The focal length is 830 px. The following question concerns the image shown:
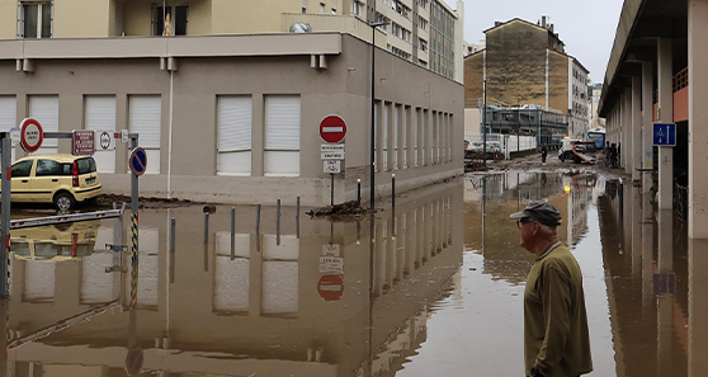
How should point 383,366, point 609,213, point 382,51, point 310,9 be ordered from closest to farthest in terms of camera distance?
point 383,366 < point 609,213 < point 382,51 < point 310,9

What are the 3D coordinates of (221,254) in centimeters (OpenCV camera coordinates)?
(-242, 124, 1605)

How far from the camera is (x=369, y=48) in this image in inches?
1170

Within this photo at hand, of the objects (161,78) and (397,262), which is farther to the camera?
(161,78)

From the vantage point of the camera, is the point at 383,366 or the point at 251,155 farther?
the point at 251,155

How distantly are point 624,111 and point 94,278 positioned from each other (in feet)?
147

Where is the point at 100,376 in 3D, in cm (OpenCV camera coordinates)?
(-220, 167, 772)

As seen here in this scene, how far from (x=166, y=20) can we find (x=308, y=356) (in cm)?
2438

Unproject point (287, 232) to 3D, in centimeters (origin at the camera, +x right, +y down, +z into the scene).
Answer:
(-150, 105, 1998)

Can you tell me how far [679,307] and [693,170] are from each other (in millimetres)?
8405

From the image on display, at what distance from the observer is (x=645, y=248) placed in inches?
674

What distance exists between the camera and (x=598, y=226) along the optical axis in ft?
70.3

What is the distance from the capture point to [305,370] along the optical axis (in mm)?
8018

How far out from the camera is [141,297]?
37.9ft

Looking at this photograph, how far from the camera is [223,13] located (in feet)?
105

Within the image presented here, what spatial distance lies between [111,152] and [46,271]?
55.2 ft

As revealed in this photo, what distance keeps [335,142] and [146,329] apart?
1644cm

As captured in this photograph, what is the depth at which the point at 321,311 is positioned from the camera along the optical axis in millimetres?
10808

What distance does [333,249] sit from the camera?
55.9ft

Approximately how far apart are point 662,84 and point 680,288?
1587cm

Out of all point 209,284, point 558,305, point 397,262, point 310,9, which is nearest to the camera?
point 558,305

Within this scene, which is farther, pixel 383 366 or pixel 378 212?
pixel 378 212

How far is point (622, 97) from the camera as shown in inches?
2004
